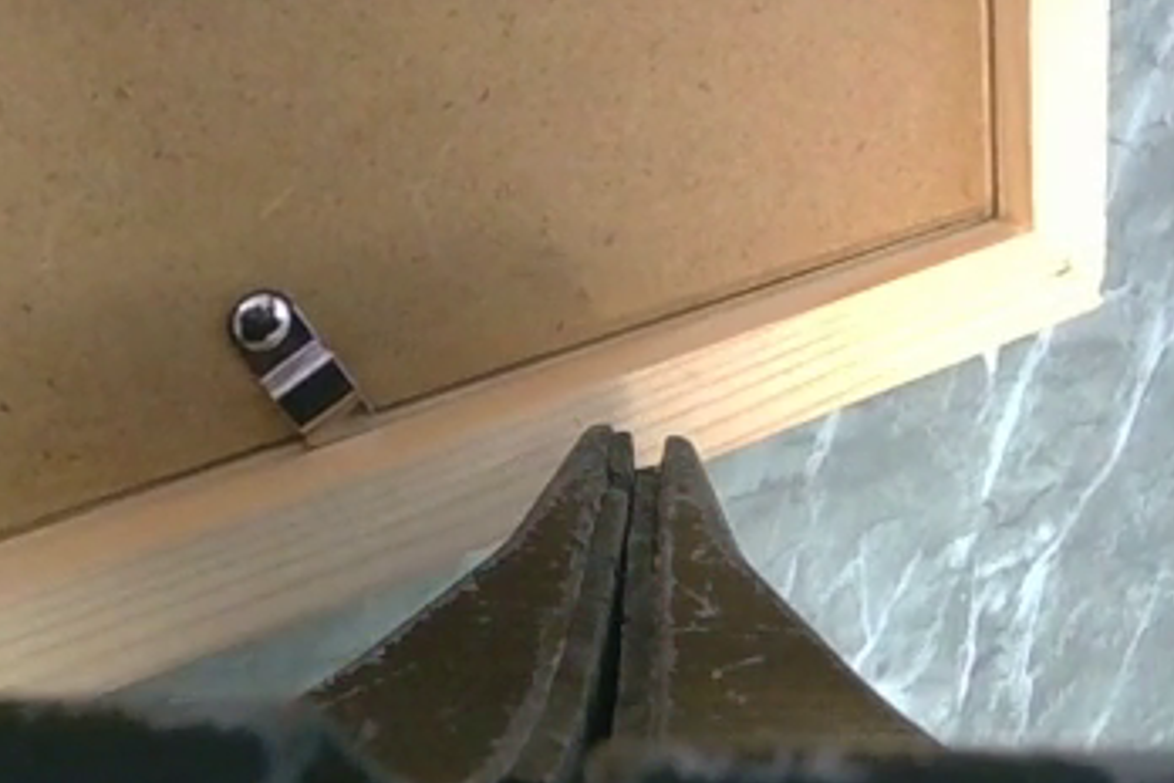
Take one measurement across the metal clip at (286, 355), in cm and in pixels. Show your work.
Physical size ~ 1.6 cm
Endpoints: (241, 298), (335, 417)
Apparent size = sqrt((335 - 241)**2 + (417 - 298)**2) = 152 px
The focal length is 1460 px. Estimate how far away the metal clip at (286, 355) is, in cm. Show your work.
Depth = focal length * physical size / apparent size = 1460 * 1.6 / 152 = 15.4 cm
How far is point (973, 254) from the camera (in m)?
0.190
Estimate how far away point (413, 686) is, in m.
0.083
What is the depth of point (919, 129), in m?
0.190
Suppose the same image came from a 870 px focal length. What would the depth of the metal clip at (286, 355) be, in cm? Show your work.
Depth = focal length * physical size / apparent size = 870 * 1.6 / 152 = 9.2 cm
